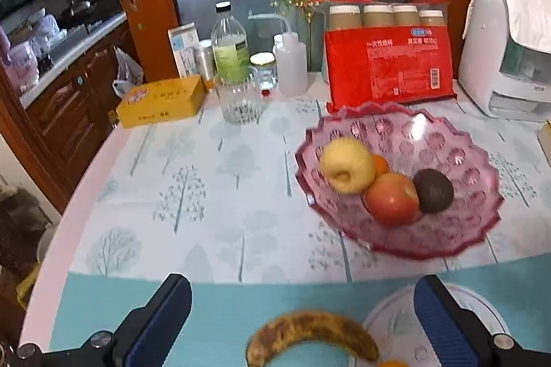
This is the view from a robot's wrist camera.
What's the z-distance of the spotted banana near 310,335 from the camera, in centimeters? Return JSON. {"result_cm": 27.7}
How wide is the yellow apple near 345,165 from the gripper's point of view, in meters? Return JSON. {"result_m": 0.073}
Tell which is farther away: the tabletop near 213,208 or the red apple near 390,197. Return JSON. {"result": "tabletop"}
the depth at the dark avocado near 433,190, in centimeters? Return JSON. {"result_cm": 35.5}
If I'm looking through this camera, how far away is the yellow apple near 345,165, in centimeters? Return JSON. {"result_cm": 35.1}
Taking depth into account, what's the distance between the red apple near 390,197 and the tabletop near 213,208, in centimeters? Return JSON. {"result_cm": 24.4}
